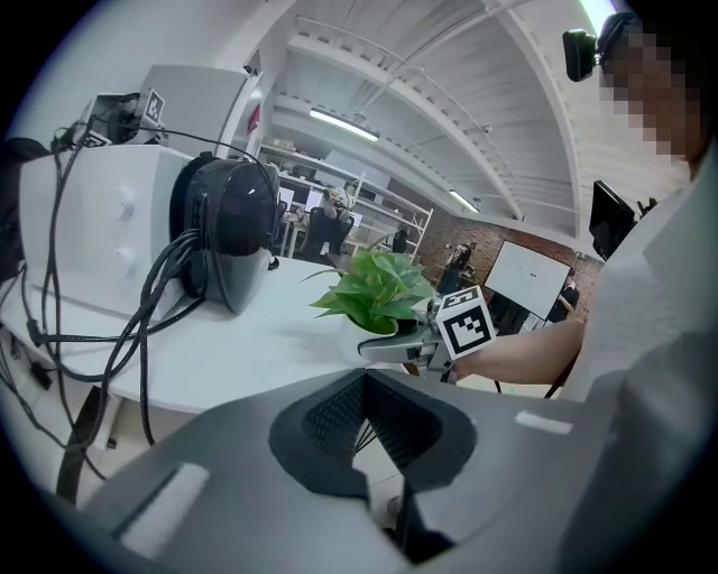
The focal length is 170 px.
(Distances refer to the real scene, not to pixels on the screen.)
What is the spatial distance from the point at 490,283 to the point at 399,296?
308.5 centimetres

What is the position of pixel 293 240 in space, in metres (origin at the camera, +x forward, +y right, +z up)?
(2.057, -0.872, 0.582)

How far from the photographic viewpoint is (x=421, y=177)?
3.605 meters

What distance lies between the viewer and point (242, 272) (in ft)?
0.805

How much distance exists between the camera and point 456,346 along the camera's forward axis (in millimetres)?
195

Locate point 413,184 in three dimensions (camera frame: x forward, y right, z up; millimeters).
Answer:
(3665, 1258, 2457)

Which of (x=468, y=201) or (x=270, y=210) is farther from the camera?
(x=468, y=201)

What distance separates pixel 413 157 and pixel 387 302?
4.104 meters

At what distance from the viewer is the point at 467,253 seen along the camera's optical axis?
12.462 ft

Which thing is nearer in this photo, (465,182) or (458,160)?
(458,160)

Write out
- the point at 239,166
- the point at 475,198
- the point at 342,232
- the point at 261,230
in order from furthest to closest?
the point at 475,198 > the point at 342,232 > the point at 261,230 > the point at 239,166

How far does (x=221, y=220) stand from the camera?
0.556 feet

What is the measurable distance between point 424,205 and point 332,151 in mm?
2906

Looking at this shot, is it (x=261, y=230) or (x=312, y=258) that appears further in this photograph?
(x=312, y=258)

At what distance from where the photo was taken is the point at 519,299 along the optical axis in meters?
2.044

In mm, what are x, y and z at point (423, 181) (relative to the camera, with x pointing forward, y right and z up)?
(3673, 1532, 2589)

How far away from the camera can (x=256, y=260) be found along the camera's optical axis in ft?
0.904

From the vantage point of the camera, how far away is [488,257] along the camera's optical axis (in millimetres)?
3661

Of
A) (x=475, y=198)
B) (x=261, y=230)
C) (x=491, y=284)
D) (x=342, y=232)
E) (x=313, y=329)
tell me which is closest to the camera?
(x=261, y=230)

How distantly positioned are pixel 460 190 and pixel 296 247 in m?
4.294

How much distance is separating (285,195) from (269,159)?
0.902 metres

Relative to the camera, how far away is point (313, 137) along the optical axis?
2678mm

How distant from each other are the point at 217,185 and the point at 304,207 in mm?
2640
